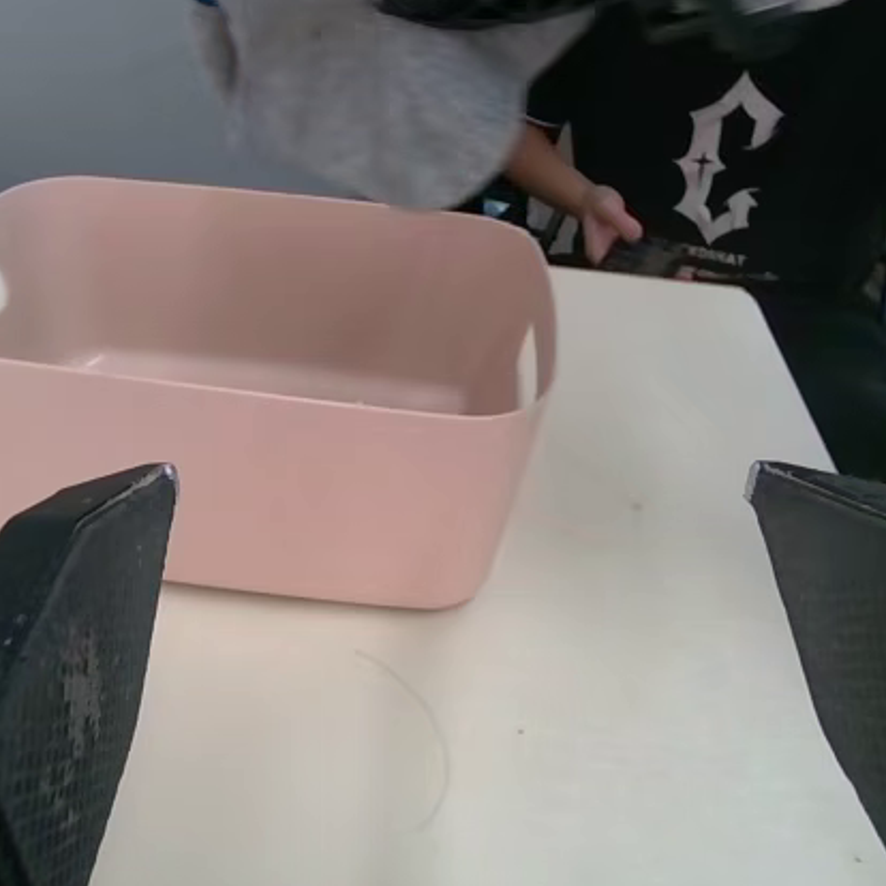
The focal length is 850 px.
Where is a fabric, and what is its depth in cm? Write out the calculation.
Position in the image: (392, 108)
Edges: (200, 51), (561, 51)
Span in pixels = 561 - 200 = 361 px
True span ≈ 9.4 cm
Depth = focal length · true span / span in pixels = 850 · 9.4 / 361 = 22.1 cm
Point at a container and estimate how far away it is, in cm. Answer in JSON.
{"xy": [334, 364], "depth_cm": 41.3}
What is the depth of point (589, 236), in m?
0.843
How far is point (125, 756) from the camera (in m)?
0.081
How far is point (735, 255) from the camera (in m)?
0.847
